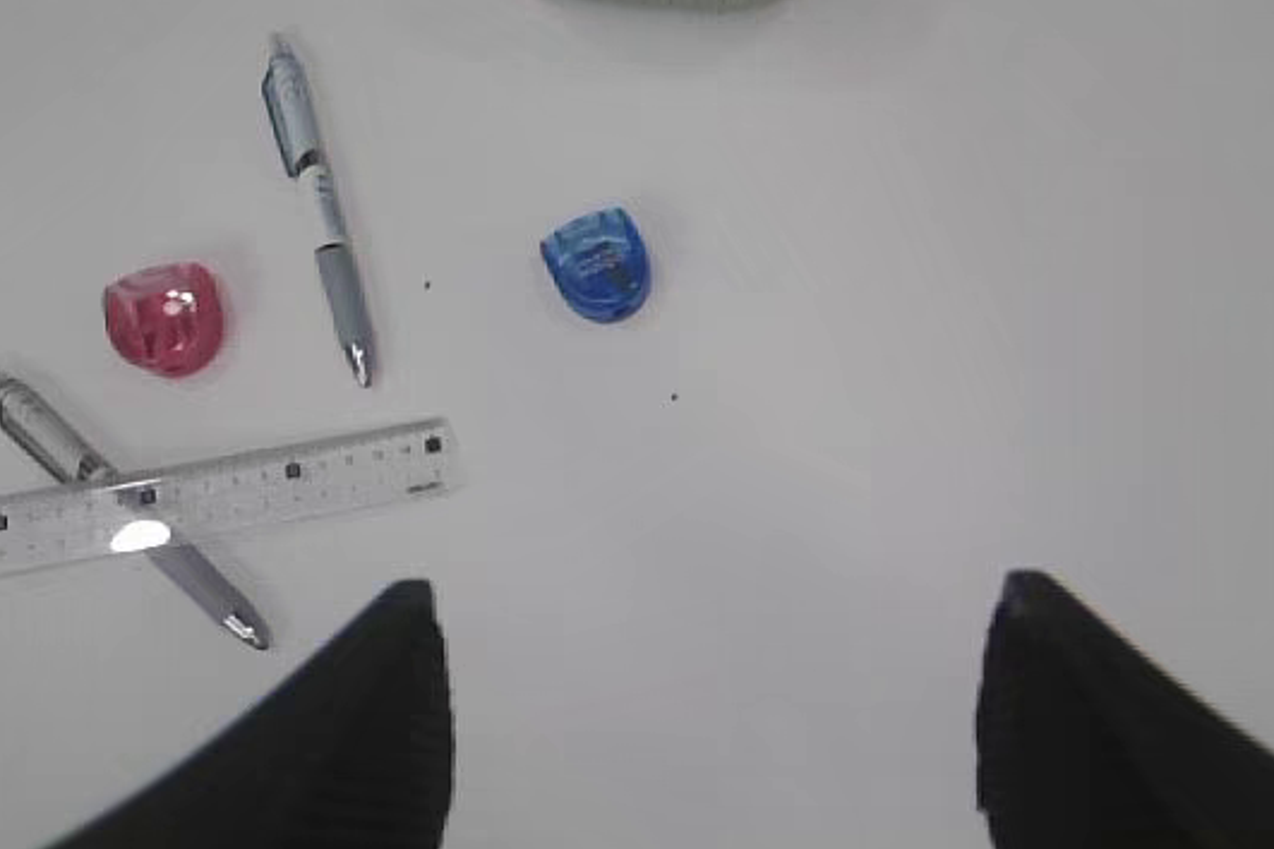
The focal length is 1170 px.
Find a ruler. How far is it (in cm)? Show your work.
Location: (368, 468)
Opposite edges: (213, 460), (226, 534)
Span in the image = √((226 - 213)² + (534 - 460)²) = 75 px
True span ≈ 2.7 cm
Depth = focal length × true span / span in the image = 1170 × 2.7 / 75 = 42.1 cm
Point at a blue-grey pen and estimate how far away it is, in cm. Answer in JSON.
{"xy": [289, 97], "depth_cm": 46.0}
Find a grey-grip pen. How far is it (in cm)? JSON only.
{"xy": [27, 418], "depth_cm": 43.2}
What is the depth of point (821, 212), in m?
0.460
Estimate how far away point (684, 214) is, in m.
0.460
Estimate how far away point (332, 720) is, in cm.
8.8
